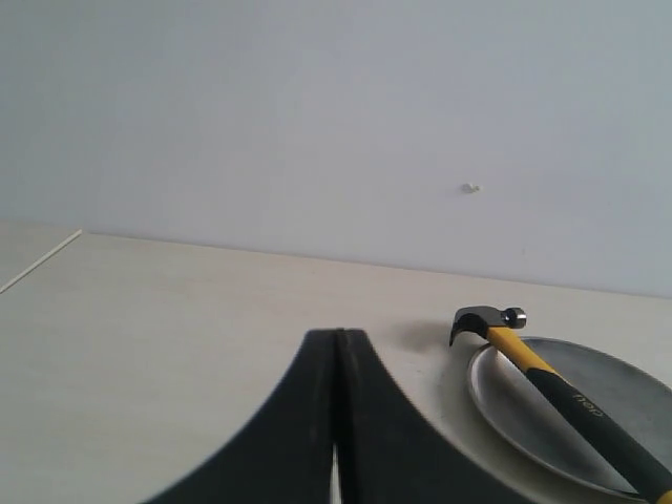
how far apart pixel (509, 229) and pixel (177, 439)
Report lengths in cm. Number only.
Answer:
48.7
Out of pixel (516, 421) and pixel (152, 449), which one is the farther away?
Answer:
pixel (516, 421)
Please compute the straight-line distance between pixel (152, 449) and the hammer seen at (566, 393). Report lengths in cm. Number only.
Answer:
32.8
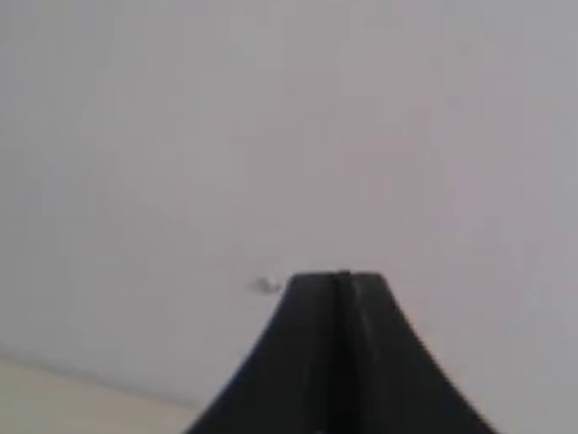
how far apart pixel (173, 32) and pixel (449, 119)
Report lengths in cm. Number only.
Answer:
23.7
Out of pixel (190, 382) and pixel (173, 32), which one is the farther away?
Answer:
pixel (190, 382)
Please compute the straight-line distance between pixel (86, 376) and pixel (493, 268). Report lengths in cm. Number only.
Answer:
35.6
